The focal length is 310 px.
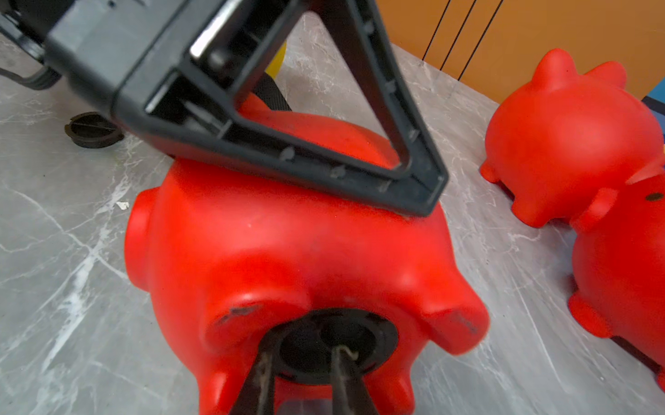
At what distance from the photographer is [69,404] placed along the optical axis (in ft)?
0.37

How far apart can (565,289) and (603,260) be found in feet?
0.17

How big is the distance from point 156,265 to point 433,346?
149 mm

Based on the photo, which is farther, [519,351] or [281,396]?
[519,351]

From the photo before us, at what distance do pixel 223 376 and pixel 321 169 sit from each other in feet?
0.23

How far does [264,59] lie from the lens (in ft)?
0.23

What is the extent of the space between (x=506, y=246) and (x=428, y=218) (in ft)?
0.63

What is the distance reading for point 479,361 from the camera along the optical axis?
180mm

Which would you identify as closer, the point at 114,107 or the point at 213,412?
the point at 114,107

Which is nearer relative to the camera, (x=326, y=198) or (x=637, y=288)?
(x=326, y=198)

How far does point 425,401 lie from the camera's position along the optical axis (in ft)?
0.51

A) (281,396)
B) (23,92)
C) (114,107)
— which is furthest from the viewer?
(23,92)

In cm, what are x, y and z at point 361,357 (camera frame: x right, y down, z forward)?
(0.9, 4.4, 10.1)

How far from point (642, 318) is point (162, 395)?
244 mm

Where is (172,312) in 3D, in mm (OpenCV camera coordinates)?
(-46, 28, 86)

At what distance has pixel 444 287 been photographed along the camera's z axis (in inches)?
3.43

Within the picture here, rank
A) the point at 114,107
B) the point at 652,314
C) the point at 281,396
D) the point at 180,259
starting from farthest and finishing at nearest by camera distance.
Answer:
the point at 652,314 → the point at 281,396 → the point at 180,259 → the point at 114,107

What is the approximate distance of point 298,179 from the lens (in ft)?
0.24

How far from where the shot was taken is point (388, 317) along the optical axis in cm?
9.2

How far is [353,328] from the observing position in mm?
96

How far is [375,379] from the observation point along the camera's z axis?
0.11 m

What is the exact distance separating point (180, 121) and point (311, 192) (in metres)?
0.04

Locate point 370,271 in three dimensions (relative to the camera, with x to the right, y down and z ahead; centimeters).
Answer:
(1.0, 1.5, 8.3)
